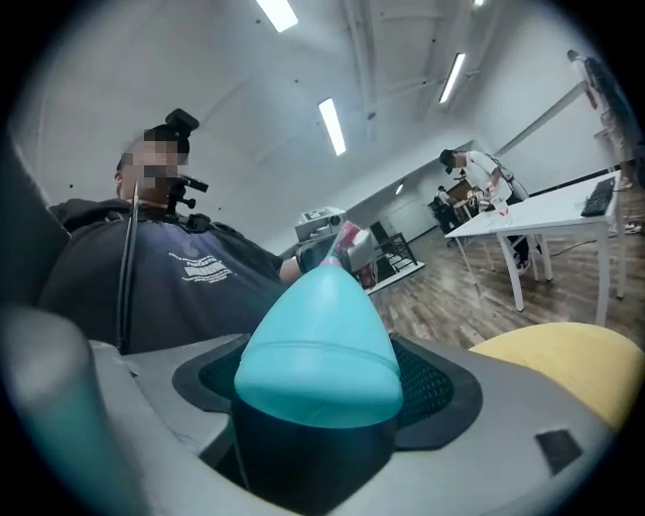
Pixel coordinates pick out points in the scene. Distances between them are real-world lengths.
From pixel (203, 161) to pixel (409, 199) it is 309.2 inches.
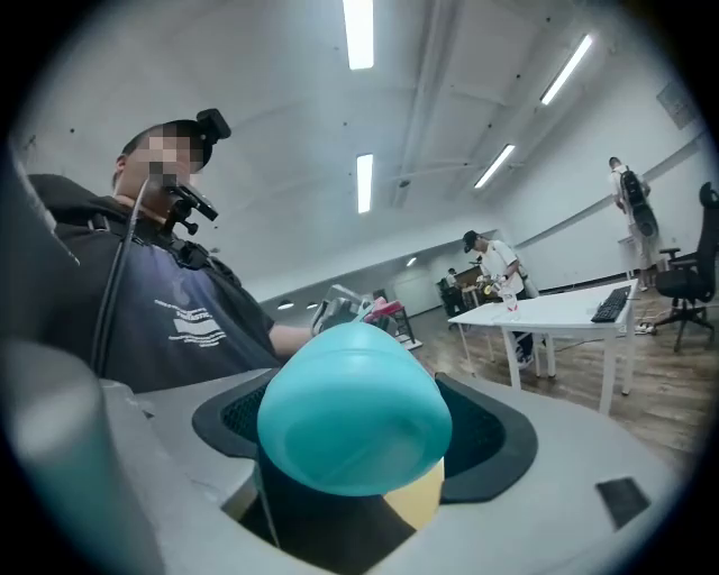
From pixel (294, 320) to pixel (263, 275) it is 111.6 inches.
